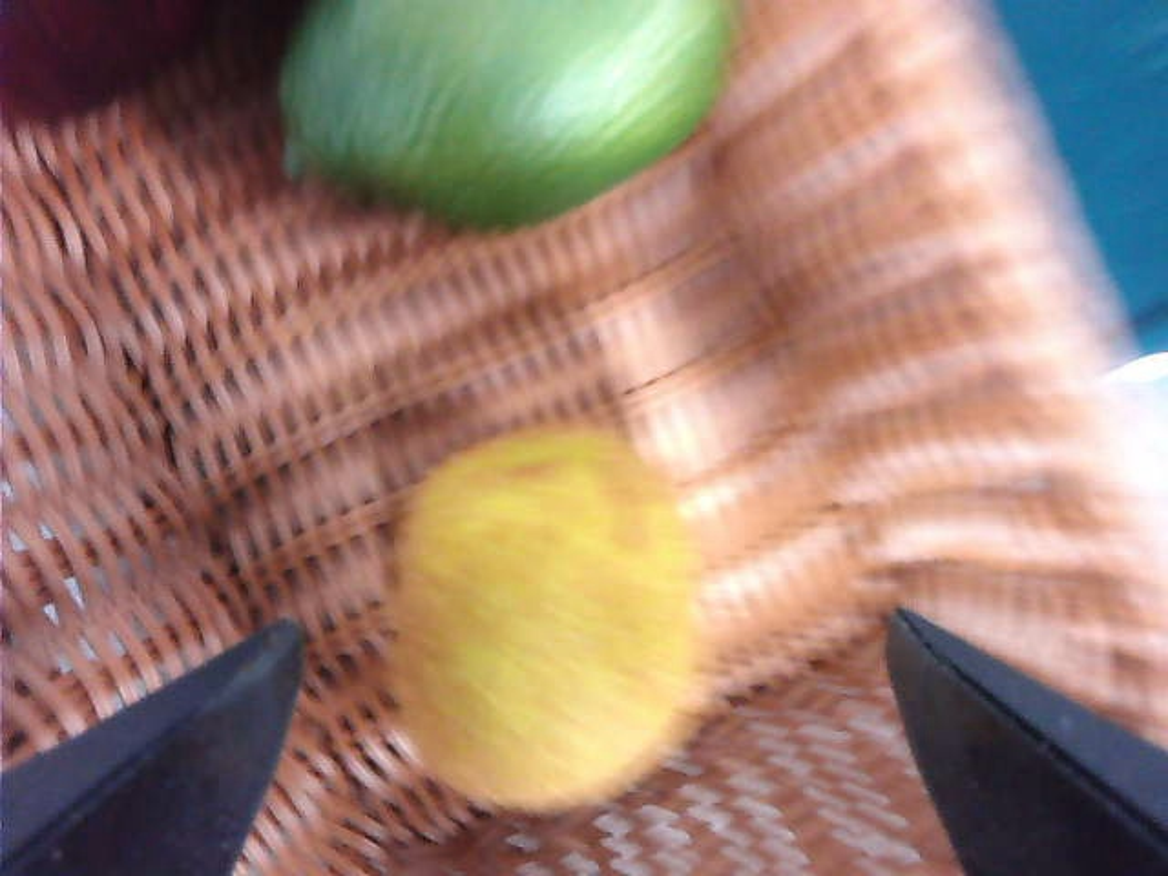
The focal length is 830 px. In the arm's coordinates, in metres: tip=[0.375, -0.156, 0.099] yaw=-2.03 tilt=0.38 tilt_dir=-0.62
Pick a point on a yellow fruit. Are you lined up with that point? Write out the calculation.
Yellow fruit: pixel (542, 619)
Going straight down, the gripper lands at: (598, 620)
Gap right in the picture ≈ -0.009 m
Gap up in the picture ≈ 0.000 m
Picture right, in the arm's axes = (cos(yaw), sin(yaw)) = (cos(-2.03), sin(-2.03)) = (-0.443, -0.896)
Picture up, in the arm's axes = (-sin(yaw), cos(yaw)) = (0.896, -0.443)
Move = gap right * picture right + gap up * picture up = -0.009 * (-0.443, -0.896) + 0.000 * (0.896, -0.443) = (0.004, 0.008) m
New position = tip + move = (0.375, -0.156) + (0.004, 0.008) = (0.379, -0.148) m
Length of the move = sqrt(0.004^2 + 0.008^2) = 0.009 m
Lined up (within 0.02 m)? 0.009 < 0.02, so yes
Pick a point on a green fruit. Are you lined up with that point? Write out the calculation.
Green fruit: pixel (493, 103)
Going straight down, the gripper lands at: (598, 620)
Gap right in the picture ≈ -0.017 m
Gap up in the picture ≈ 0.085 m
Picture right, in the arm's axes = (cos(yaw), sin(yaw)) = (cos(-2.03), sin(-2.03)) = (-0.443, -0.896)
Picture up, in the arm's axes = (-sin(yaw), cos(yaw)) = (0.896, -0.443)
Move = gap right * picture right + gap up * picture up = -0.017 * (-0.443, -0.896) + 0.085 * (0.896, -0.443) = (0.084, -0.022) m
New position = tip + move = (0.375, -0.156) + (0.084, -0.022) = (0.459, -0.178) m
Length of the move = sqrt(0.084^2 + (-0.022)^2) = 0.087 m
Lined up (within 0.02 m)? 0.087 >= 0.02, so no
